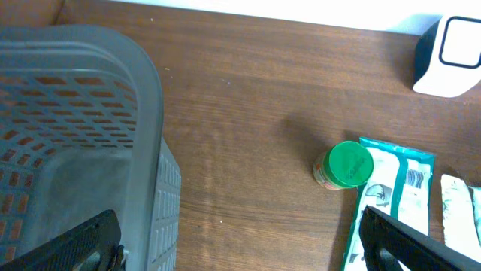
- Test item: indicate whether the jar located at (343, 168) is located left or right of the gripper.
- My answer: right.
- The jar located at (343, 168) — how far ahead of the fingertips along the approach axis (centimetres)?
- About 22.7 centimetres along the axis.
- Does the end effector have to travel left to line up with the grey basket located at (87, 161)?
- yes
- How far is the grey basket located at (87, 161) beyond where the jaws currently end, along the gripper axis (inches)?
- 11.0 inches in the pointing direction.
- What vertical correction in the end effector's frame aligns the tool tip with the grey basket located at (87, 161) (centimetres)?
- The gripper should go 14.8 centimetres down.
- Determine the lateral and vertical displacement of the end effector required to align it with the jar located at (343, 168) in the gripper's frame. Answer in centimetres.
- The gripper should go 14.8 centimetres right and 12.5 centimetres down.
